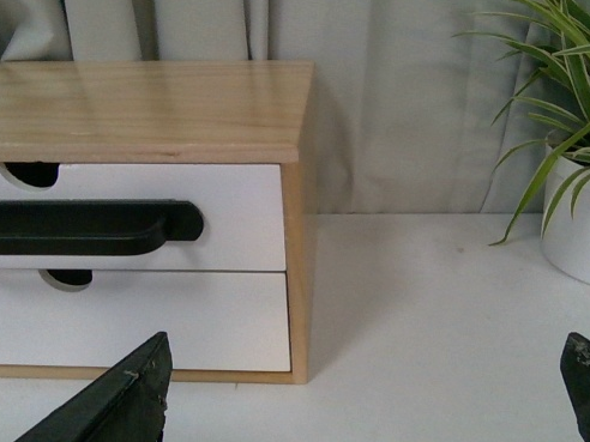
When the drawer at pixel (240, 201) and the spot at (227, 76) are compared by distance to the camera, the closer is the drawer at pixel (240, 201).
The camera is separated from the spot at (426, 43) by 52 cm.
The range from the camera to the spot at (361, 368) is 40 cm.
Between the spot at (333, 340) and the spot at (443, 223), the object deeper in the scene is the spot at (443, 223).
Along the camera's viewing axis, the spot at (196, 377) is 39 cm out.
Seen from the camera, the spot at (79, 252) lies at a depth of 29 cm.
The direct distance between the drawer at pixel (240, 201) and the spot at (443, 223) works out to 38 cm.
The straight-line distance between the spot at (361, 368) and the spot at (227, 76) is 30 cm.
